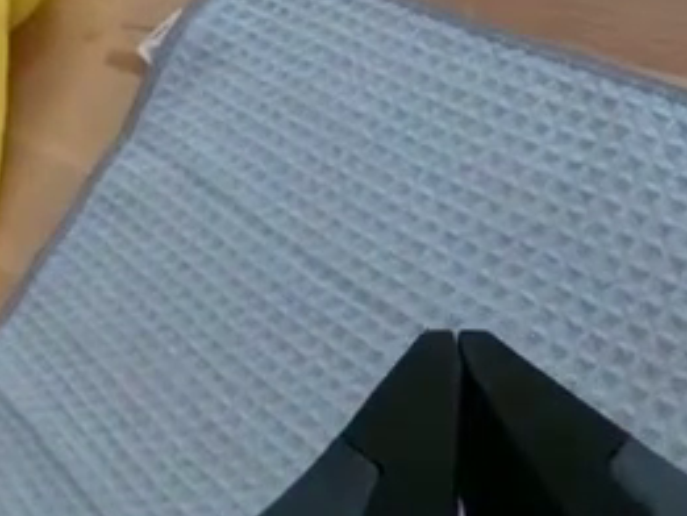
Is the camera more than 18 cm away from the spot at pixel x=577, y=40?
yes
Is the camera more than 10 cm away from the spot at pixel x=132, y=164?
yes
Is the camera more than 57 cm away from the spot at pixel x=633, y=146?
no
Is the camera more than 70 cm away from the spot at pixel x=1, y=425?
no
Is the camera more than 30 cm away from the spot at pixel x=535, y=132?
no
